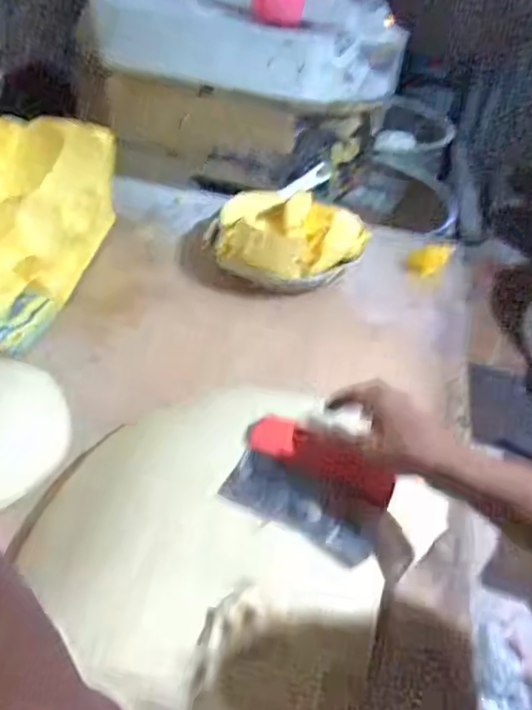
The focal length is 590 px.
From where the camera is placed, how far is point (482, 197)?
2172 millimetres

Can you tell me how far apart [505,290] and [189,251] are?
179.5cm

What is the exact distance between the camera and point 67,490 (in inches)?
25.22

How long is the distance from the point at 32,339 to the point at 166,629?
1.284ft

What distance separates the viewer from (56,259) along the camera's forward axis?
87.7 cm

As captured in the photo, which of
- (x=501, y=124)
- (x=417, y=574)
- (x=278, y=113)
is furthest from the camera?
(x=501, y=124)

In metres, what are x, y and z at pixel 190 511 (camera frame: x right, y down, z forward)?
(-0.082, 0.167, 0.664)

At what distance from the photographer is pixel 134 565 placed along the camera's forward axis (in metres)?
0.63

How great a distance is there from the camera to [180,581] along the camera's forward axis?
634 millimetres

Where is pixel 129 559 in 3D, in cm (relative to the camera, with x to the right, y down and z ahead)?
(-14.0, 20.8, 63.5)

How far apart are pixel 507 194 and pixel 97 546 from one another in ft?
6.62

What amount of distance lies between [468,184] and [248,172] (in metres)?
1.14

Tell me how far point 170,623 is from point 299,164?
0.94 metres

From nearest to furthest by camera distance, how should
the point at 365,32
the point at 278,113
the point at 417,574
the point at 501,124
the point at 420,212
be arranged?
the point at 417,574 < the point at 278,113 < the point at 365,32 < the point at 420,212 < the point at 501,124

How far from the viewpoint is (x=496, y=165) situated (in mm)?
2059

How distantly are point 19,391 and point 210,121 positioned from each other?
760mm

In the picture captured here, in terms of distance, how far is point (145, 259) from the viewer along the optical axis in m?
1.01

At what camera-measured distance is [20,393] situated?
64.5 cm

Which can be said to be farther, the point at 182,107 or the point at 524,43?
the point at 524,43

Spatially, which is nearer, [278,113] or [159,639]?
[159,639]

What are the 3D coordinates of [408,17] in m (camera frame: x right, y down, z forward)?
(0.392, -0.934, 1.550)

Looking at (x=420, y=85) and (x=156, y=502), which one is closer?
(x=156, y=502)

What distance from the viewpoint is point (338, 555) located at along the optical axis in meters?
0.50
